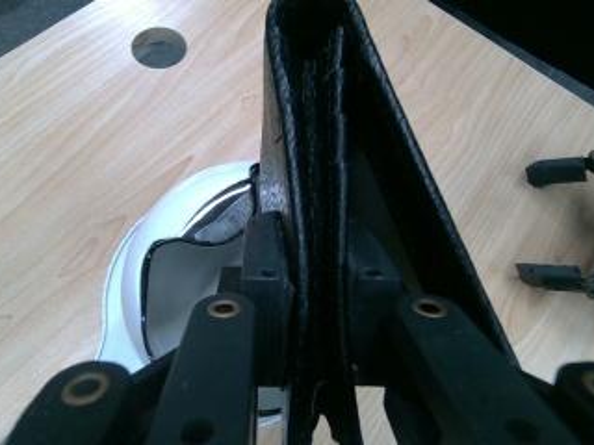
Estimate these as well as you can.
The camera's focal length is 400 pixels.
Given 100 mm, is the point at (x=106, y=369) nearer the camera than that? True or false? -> true
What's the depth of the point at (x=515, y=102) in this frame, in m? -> 0.405 m
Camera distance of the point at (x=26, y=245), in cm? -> 26.6 cm
